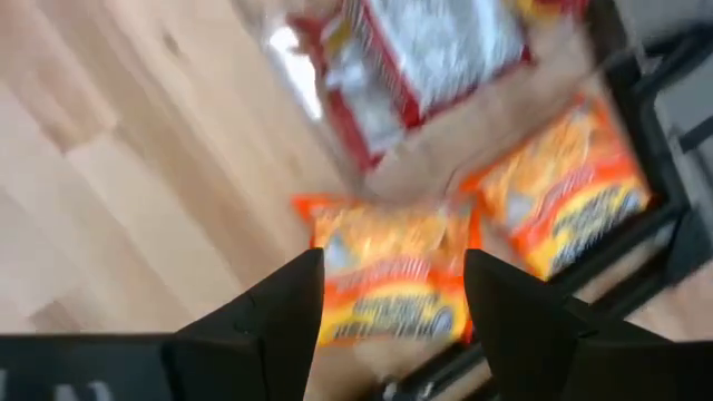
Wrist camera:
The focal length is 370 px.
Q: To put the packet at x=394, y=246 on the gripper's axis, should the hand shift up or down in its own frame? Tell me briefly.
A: The gripper should go down.
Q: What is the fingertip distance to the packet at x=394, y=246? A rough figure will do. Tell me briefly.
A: The fingertips are 12 centimeters from the packet at x=394, y=246.
